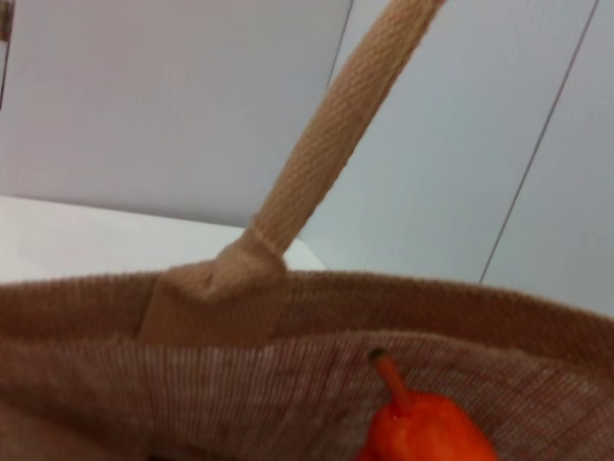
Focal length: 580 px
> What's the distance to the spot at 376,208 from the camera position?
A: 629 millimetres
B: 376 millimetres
A: 629 millimetres
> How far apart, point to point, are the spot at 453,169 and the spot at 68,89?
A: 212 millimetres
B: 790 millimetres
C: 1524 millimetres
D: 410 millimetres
D: 410 millimetres
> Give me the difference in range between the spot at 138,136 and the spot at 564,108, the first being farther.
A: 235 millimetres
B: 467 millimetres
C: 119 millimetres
A: 235 millimetres
